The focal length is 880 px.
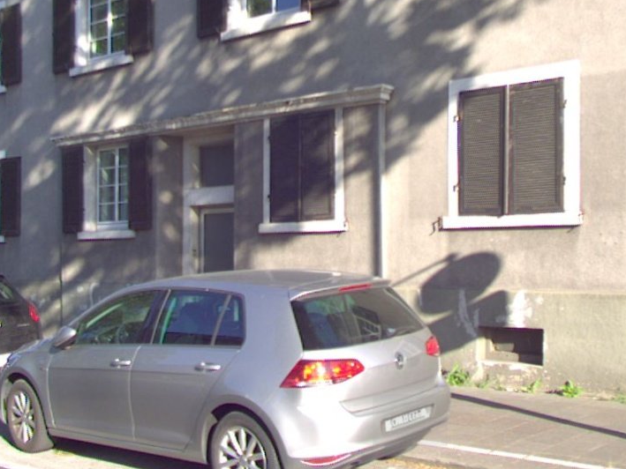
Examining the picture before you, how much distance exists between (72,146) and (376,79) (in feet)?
20.3

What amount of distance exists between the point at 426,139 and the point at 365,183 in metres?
0.94

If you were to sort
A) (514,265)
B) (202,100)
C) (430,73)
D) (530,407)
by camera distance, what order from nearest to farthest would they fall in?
1. (530,407)
2. (514,265)
3. (430,73)
4. (202,100)

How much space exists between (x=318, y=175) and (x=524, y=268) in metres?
3.08

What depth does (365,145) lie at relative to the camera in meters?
11.2

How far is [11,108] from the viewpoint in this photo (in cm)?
1665

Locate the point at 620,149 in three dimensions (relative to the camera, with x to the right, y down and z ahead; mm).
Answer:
(3187, -859, 9323)

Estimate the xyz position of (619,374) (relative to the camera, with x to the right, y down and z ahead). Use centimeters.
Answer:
(317, 141, 921)

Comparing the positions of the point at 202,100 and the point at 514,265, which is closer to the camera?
the point at 514,265

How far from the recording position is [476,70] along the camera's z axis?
10424 millimetres

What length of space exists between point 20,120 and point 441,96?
903cm

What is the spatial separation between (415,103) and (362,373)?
6.03 meters

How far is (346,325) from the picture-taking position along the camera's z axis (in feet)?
18.1

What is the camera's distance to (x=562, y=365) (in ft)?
31.3

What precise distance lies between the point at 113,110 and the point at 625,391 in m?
9.29

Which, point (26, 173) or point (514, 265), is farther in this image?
point (26, 173)

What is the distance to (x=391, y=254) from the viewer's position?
36.3 feet

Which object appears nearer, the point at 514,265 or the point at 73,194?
the point at 514,265

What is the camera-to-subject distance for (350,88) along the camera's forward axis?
11273 millimetres

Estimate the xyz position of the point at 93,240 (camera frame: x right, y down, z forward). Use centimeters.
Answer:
(-369, 10, 1461)

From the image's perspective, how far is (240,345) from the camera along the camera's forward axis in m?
5.61

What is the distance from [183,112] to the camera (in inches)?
533

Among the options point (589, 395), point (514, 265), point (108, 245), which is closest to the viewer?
point (589, 395)
